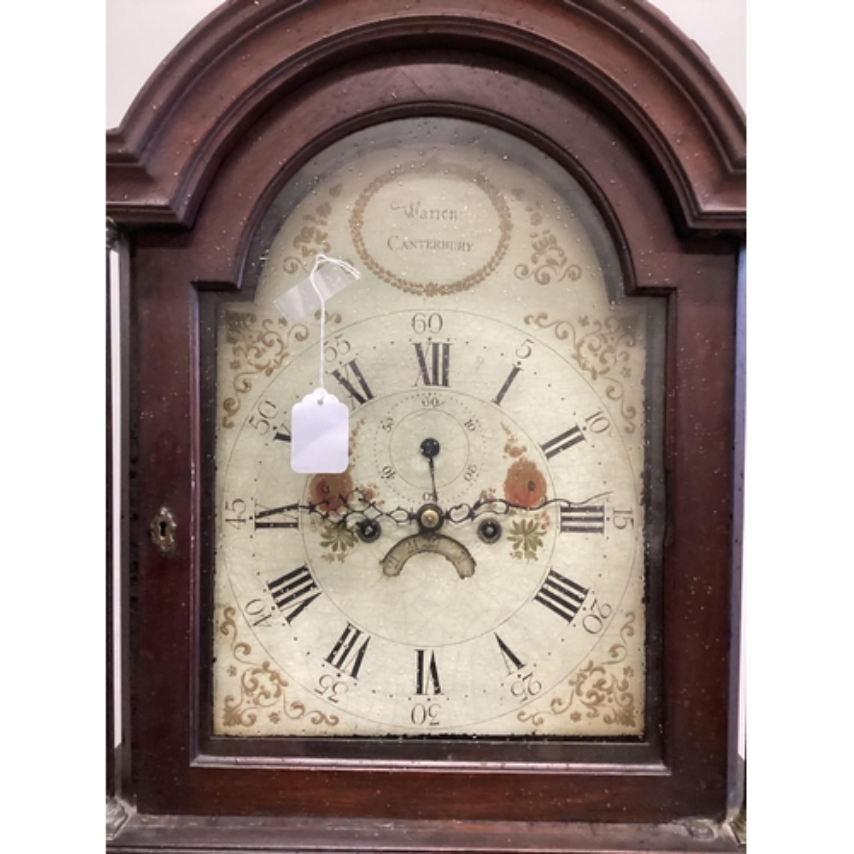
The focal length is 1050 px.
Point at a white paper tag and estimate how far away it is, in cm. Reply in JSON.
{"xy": [320, 434], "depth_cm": 71.4}
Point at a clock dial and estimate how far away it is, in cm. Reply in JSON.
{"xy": [434, 458], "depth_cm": 73.4}
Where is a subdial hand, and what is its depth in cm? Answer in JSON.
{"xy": [431, 456], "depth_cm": 73.4}
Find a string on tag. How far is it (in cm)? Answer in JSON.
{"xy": [323, 311], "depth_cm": 72.7}
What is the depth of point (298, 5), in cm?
70.1
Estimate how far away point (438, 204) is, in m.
0.734
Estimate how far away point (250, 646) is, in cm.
73.7
